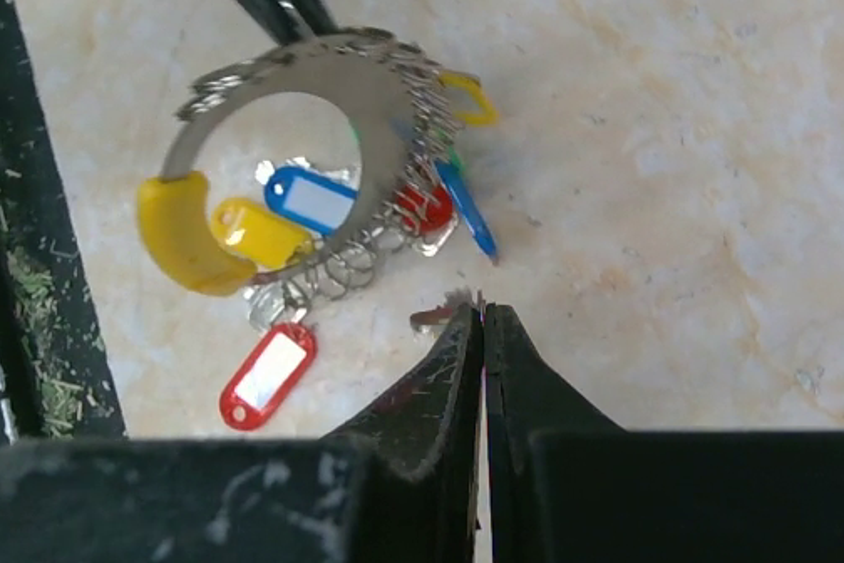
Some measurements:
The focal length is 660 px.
Prompt: To get to the red tag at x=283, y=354, what vertical direction in the photo does the yellow-tagged key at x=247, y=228 need to move in?
Response: down

Prompt: Is the red tag narrow enough to fit between fingers that open to 41 millimeters? Write 1 for yes and 0 for no.
Response: 1

